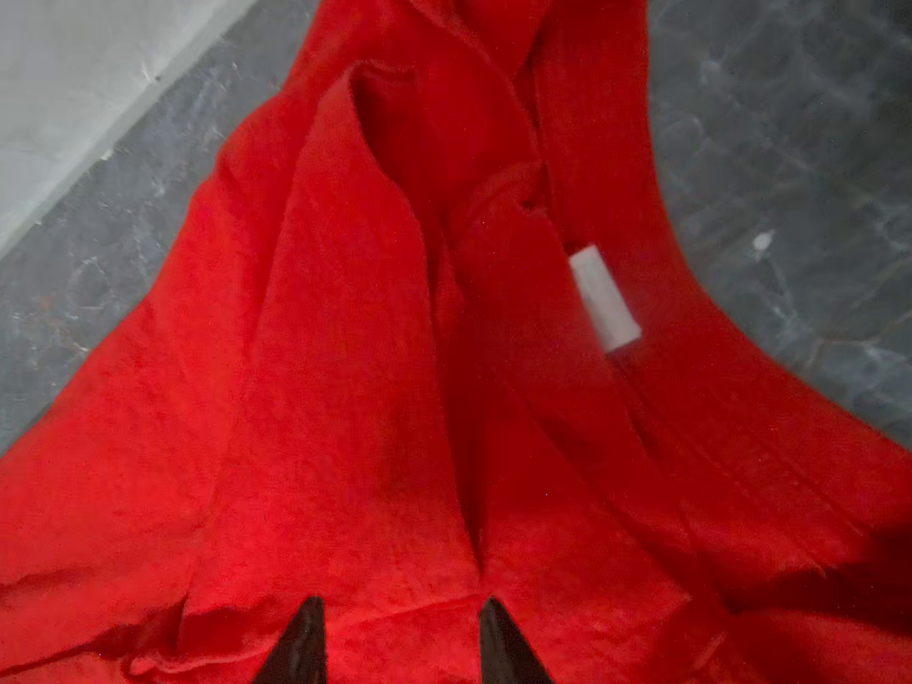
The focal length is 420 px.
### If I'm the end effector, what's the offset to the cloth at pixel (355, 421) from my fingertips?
0.013 metres to the left, 0.020 metres up, 0.045 metres forward

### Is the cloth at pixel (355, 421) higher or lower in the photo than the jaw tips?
higher

